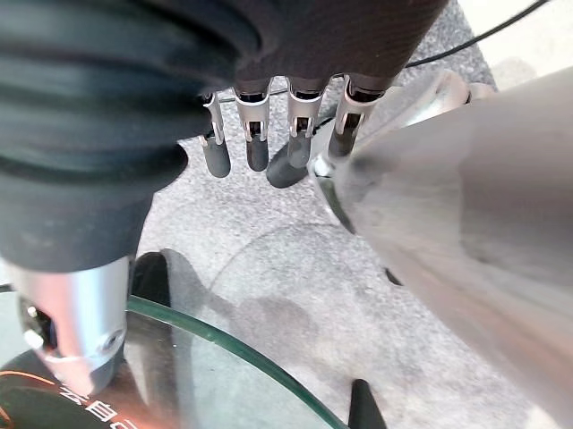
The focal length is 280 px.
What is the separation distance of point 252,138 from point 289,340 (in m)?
0.664

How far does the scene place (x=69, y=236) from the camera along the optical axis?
0.143 feet

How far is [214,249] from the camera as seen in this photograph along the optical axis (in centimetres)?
63.4

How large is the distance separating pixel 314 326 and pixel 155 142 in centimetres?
69.7

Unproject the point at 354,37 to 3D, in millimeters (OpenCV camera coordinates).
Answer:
(17, -41, 60)

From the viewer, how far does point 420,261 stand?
0.342 ft

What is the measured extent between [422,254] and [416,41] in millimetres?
67

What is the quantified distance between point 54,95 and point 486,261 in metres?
0.103

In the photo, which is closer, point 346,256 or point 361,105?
point 361,105

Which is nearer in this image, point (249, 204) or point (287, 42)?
point (287, 42)

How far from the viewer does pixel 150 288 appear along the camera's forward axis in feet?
1.923

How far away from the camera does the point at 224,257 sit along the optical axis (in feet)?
2.099

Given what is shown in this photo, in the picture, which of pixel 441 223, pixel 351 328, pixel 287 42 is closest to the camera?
pixel 287 42

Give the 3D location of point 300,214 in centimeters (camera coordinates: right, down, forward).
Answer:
(5.5, -3.0, 57.7)

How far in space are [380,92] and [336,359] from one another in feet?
2.432

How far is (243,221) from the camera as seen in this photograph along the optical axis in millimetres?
598

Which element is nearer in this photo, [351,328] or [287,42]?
[287,42]

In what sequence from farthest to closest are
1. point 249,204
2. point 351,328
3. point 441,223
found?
point 351,328 → point 249,204 → point 441,223

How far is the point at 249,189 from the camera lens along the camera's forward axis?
0.569 metres

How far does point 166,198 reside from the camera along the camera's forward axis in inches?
23.61

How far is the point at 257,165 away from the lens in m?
0.153

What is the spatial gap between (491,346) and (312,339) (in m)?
0.658

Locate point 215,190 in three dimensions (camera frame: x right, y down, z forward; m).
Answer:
(-0.119, -0.080, 0.579)
